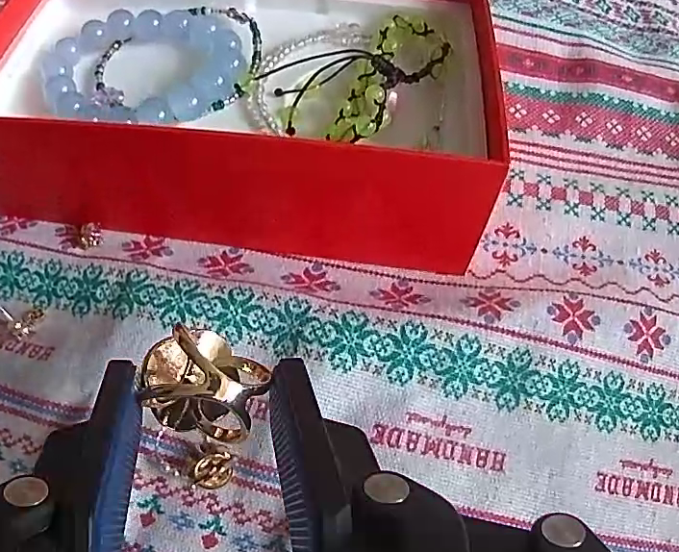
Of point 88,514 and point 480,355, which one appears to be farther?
point 480,355

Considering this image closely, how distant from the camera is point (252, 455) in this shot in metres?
0.162

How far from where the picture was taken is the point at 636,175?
0.218m

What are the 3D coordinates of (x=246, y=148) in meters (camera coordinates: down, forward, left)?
(-0.034, 0.153, 0.024)

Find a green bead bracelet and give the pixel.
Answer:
(380, 80)

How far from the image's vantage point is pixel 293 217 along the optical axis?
17.9cm

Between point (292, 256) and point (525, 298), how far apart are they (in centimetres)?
7.8

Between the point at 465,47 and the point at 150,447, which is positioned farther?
the point at 465,47

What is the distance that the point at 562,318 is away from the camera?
177 mm

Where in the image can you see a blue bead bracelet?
(146,64)

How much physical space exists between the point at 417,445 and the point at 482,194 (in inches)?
2.80

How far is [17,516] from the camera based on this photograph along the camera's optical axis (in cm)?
6.6

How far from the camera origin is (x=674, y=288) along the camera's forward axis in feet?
0.619

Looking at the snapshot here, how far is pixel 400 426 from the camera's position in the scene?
0.540ft

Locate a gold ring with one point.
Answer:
(192,379)

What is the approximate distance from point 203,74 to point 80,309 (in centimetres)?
8.8

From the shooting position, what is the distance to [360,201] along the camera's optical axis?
0.168 m

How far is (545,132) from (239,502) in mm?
181

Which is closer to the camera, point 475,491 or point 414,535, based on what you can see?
point 414,535

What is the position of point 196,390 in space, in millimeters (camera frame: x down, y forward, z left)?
(25, 123, 30)

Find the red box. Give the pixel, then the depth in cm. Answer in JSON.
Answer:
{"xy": [227, 184], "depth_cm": 16.8}
